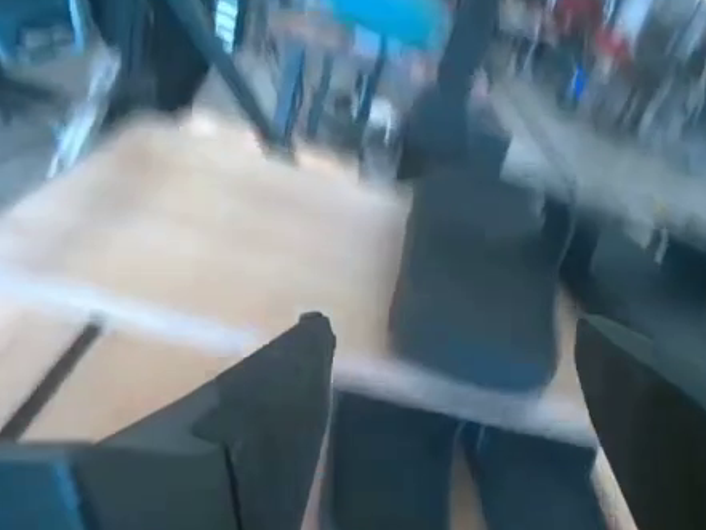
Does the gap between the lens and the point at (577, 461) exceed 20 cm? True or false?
true
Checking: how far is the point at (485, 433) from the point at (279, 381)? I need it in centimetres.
32.1
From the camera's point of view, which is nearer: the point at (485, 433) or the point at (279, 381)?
point at (279, 381)
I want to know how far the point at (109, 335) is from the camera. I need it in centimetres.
40.2
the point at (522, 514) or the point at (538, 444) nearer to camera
point at (522, 514)
